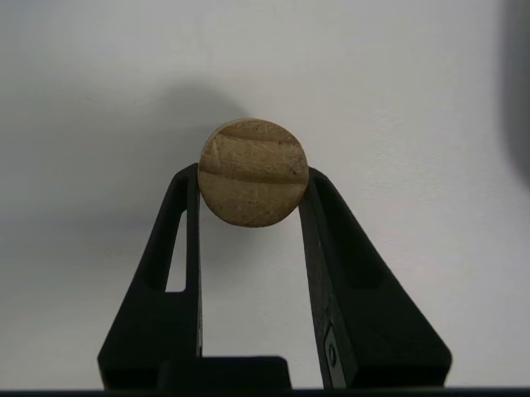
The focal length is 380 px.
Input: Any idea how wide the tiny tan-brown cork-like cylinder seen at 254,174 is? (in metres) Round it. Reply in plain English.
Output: Looks like 0.03 m.
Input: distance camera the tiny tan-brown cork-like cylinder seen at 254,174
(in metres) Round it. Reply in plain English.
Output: It's about 0.11 m away.
